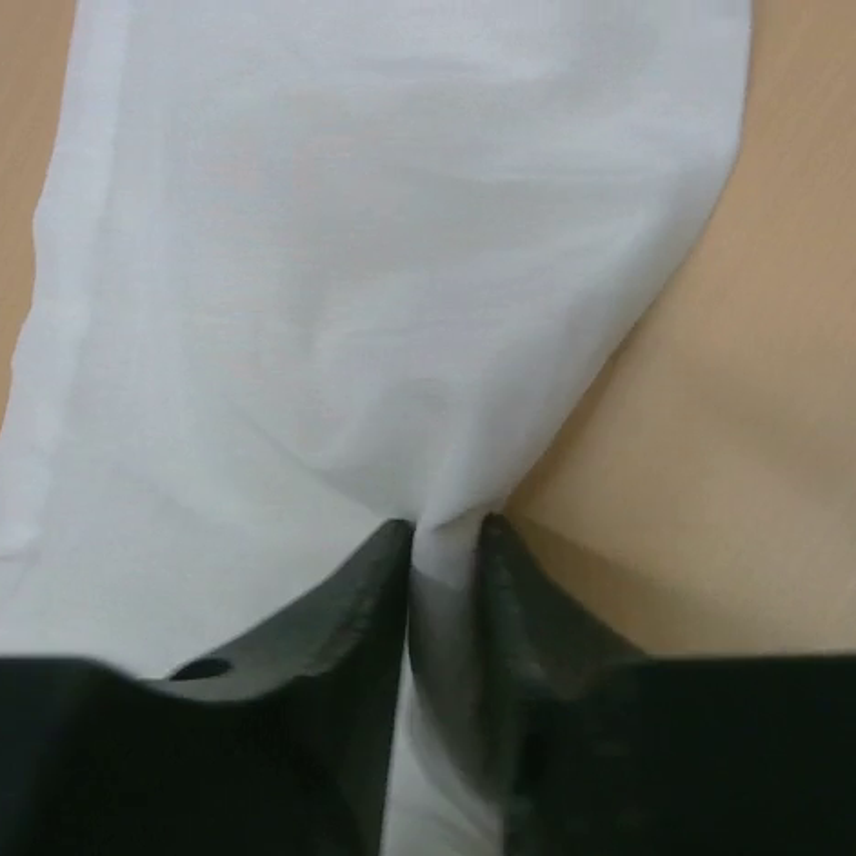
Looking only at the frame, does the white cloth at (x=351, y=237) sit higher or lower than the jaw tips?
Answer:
higher
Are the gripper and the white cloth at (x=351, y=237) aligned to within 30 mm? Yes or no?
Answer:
no
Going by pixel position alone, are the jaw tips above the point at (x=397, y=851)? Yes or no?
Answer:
yes
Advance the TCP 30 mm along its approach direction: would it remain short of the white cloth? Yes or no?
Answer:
yes
